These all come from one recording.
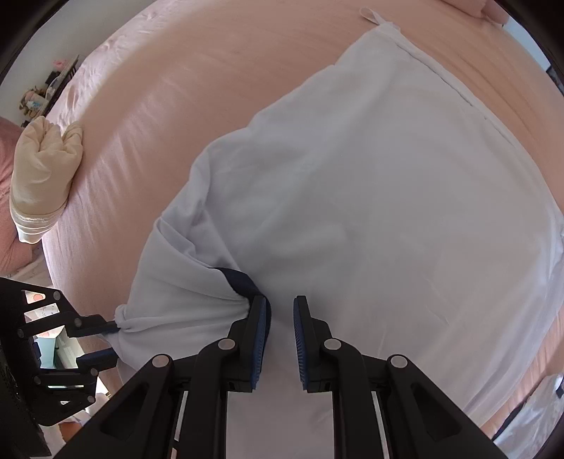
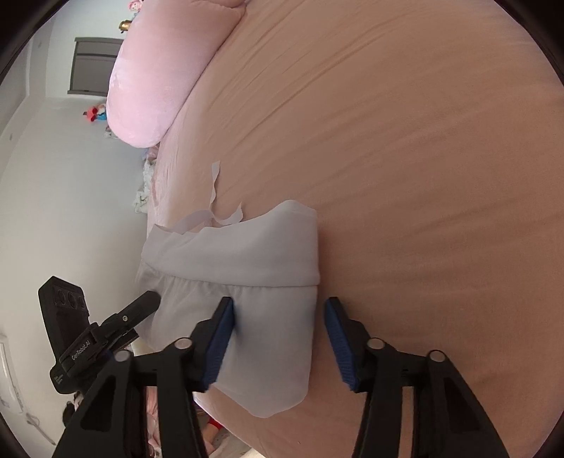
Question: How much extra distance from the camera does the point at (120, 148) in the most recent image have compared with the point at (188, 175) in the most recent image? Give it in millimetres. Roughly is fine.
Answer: It's 1270 millimetres farther away.

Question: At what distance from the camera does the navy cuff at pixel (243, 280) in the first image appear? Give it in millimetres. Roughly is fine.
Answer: Around 126 millimetres.

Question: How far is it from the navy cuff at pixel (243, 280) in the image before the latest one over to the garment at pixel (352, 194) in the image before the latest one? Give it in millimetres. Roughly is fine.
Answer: Looks like 85 millimetres.

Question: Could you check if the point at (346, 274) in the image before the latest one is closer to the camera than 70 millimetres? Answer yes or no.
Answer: No.

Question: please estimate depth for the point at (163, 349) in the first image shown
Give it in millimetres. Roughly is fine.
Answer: Maybe 129 millimetres.

